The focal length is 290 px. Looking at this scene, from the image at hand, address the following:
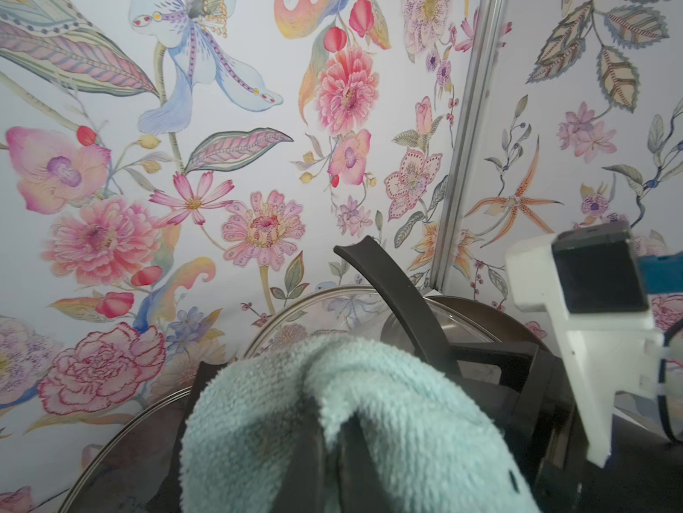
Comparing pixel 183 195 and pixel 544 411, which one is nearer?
pixel 544 411

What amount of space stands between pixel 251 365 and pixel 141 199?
0.367 metres

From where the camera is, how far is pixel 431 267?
843mm

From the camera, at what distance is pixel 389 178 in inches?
23.88

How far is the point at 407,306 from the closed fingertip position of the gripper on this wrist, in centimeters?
11.9

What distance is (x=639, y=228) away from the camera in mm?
490

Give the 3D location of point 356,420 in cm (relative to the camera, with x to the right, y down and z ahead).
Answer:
(0.4, 4.3, 8.1)

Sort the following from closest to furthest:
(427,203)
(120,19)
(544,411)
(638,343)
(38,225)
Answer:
(638,343)
(544,411)
(120,19)
(38,225)
(427,203)

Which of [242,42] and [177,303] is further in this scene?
[177,303]

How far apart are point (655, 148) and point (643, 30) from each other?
6.27 inches

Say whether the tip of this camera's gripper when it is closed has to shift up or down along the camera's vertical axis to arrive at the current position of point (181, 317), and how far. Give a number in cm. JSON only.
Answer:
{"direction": "down", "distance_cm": 4.3}

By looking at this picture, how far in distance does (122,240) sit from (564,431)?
1.515ft

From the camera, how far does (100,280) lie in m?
0.368

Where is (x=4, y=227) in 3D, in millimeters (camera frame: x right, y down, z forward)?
(-359, -29, 294)

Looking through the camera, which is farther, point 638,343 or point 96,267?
point 96,267

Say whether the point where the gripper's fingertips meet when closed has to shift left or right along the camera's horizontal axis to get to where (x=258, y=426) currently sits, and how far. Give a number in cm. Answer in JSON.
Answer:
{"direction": "left", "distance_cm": 2.1}

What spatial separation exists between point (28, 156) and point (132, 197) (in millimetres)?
95

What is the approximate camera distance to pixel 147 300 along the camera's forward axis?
415mm

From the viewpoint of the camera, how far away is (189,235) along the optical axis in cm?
41.5

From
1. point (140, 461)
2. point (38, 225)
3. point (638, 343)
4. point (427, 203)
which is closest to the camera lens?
point (638, 343)

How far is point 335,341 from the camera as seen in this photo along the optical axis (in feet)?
0.292

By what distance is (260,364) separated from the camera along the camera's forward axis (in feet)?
0.293

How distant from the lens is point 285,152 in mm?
452

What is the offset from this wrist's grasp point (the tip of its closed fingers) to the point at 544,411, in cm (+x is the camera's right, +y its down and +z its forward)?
(10.5, 2.4, 5.3)

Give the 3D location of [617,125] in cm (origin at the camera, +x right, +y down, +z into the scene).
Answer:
(44.6, -19.8, 47.4)

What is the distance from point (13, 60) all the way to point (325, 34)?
35.0 cm

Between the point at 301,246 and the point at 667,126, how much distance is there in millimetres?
590
